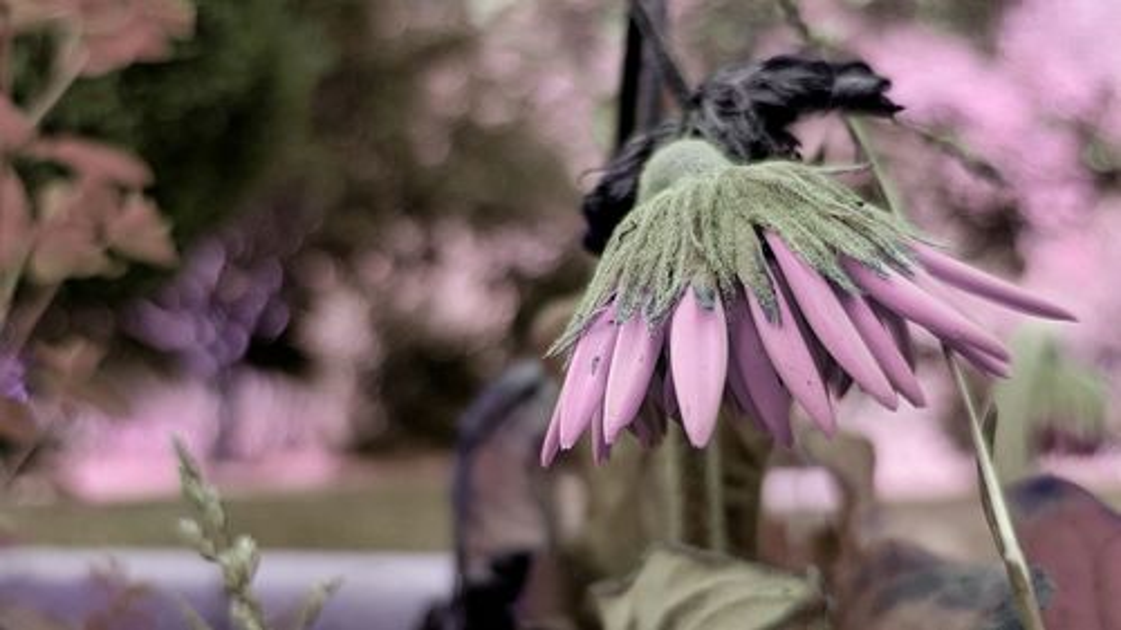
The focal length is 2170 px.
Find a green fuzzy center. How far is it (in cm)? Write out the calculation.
Position in the image: (727, 234)
Opposite edges: (601, 261), (897, 220)
Apparent size = √((897 - 601)² + (261 - 220)²) = 299 px
Physical size ≈ 5.6 cm
Distance from the camera = focal length · physical size / apparent size = 2170 · 5.6 / 299 = 40.6 cm
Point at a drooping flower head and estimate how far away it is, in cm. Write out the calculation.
Position in the image: (758, 301)
Opposite edges: (561, 337), (1063, 310)
Apparent size = √((1063 - 561)² + (337 - 310)²) = 503 px
Physical size ≈ 9.1 cm
Distance from the camera = focal length · physical size / apparent size = 2170 · 9.1 / 503 = 39.3 cm
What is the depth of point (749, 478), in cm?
58.9
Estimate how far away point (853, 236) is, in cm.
40.2
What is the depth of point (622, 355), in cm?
38.9
